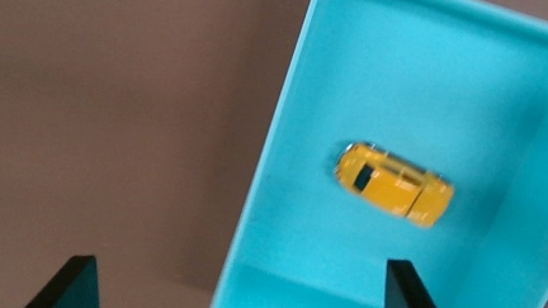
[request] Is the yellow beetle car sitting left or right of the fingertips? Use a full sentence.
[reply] To center on the yellow beetle car, the arm must translate right.
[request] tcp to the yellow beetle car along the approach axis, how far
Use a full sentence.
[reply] Depth-wise, along the approach, the yellow beetle car lies in front of the fingers by 26.2 cm.
